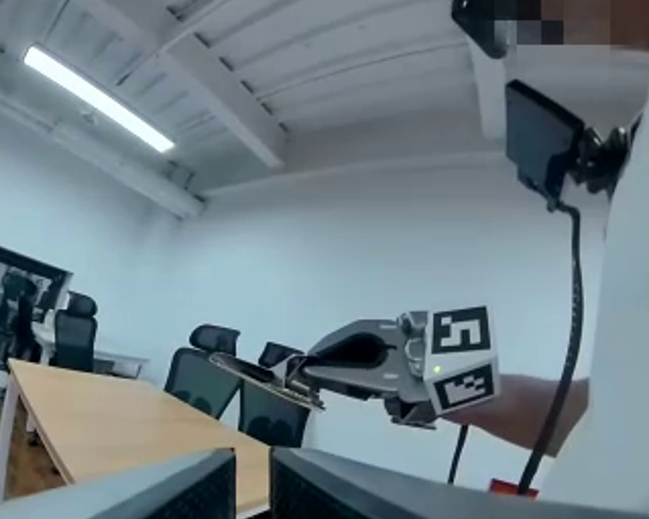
### Depth estimate for the spot at (169, 247), please.
2.66 metres

### What is the true 3D distance from the spot at (167, 349) to the spot at (139, 332)?
0.49 metres

### Is the spot at (139, 332) nearer than 5 metres to the camera or not? Answer yes or no.
Yes

### Need to know how much deeper the spot at (251, 114) is than the spot at (110, 401).
1.10 metres

### Which of these two is further from the camera: the spot at (167, 349), the spot at (399, 456)?
The spot at (167, 349)

### Distance of the spot at (263, 96) from the lens?
1.97 metres

### Could you tell me how far apart the spot at (169, 247) and the spot at (110, 401) really are?
2.06 metres

